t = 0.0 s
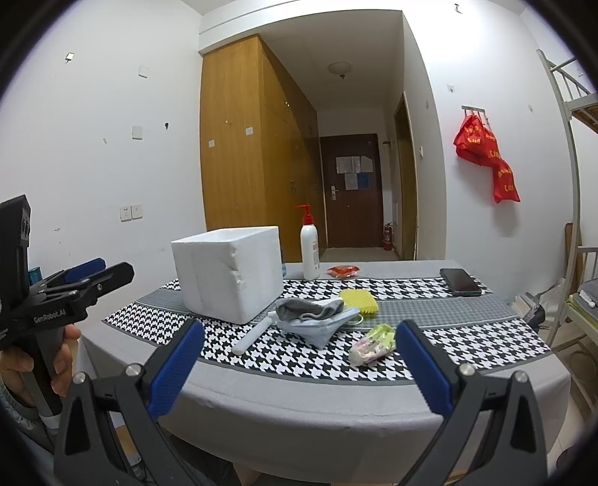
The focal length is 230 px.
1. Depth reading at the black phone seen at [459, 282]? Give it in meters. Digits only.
0.453
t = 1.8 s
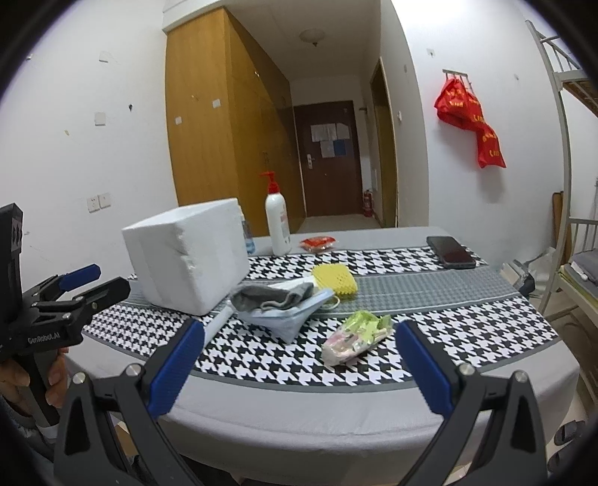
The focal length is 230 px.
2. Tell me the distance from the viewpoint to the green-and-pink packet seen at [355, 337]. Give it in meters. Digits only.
0.226
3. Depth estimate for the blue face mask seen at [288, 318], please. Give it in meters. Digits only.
0.260
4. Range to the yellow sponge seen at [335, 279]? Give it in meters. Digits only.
0.370
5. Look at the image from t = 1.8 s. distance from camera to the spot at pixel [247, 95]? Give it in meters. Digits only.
1.597
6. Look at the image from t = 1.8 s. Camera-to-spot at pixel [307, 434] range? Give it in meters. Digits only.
0.153
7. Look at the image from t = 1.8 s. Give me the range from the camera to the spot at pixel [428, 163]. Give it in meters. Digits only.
1.157
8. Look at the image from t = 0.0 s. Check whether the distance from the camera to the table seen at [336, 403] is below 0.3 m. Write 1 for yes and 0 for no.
1
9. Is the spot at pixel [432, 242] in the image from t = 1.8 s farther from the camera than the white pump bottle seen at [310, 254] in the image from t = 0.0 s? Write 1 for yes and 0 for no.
0
